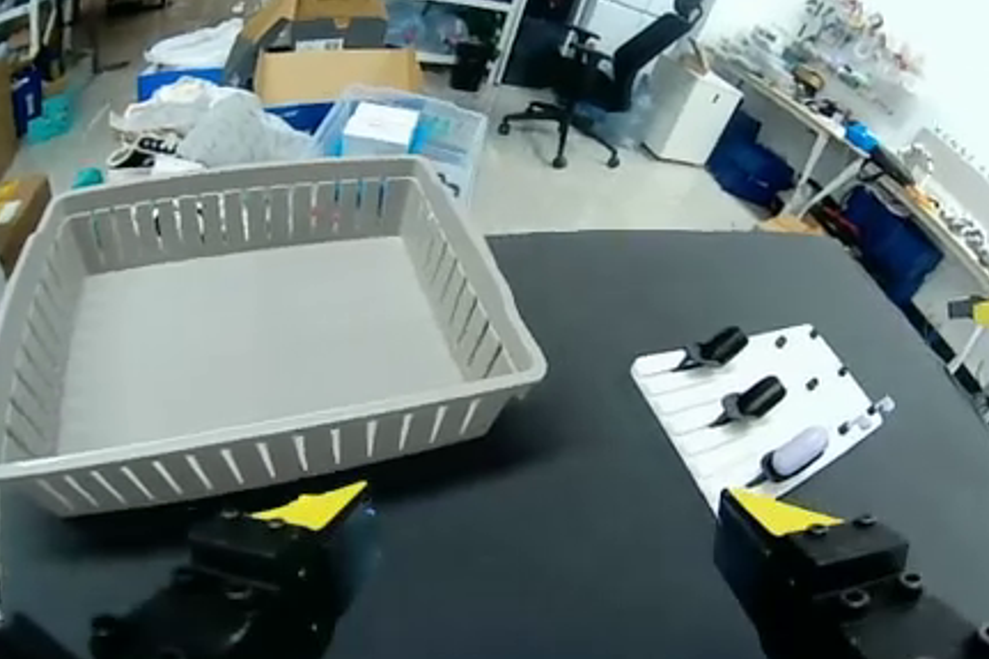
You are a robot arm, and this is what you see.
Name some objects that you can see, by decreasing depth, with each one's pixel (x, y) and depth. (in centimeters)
- cardboard box: [292, 76], 75.3 cm
- white pegboard: [824, 393], 46.0 cm

